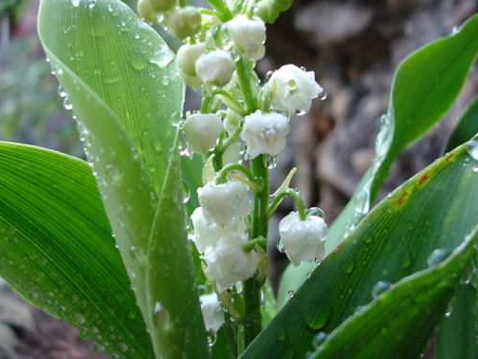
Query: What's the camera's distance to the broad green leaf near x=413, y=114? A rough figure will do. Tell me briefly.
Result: 177 millimetres.
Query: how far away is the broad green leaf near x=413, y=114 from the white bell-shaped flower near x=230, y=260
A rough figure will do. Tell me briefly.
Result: Estimated: 66 millimetres.
